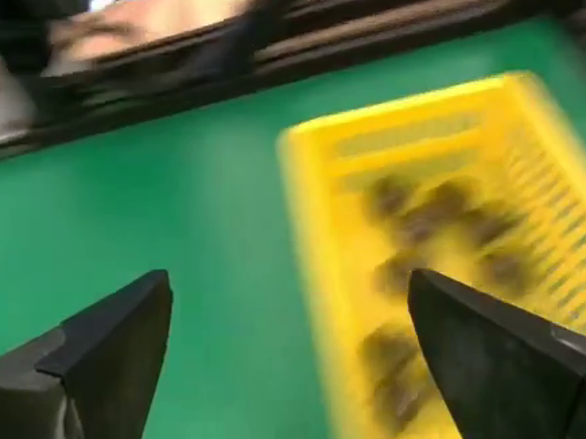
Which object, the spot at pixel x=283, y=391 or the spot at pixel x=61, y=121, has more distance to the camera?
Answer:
The spot at pixel x=61, y=121.
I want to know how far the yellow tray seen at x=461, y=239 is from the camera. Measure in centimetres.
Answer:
22.8 centimetres.
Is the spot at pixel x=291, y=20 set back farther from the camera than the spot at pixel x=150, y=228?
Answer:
Yes.
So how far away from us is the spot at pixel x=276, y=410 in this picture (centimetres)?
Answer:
19.6 centimetres.
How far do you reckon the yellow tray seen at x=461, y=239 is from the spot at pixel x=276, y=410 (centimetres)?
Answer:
12.3 centimetres.
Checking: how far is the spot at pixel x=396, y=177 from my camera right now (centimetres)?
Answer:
24.4 centimetres.
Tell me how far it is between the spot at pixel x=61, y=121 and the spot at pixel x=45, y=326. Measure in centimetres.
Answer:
15.5 centimetres.
